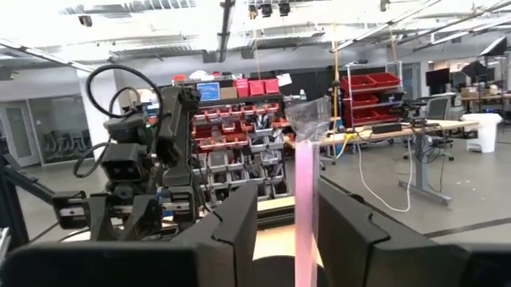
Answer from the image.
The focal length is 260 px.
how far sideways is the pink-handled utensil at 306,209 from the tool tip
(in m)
right by 0.008 metres
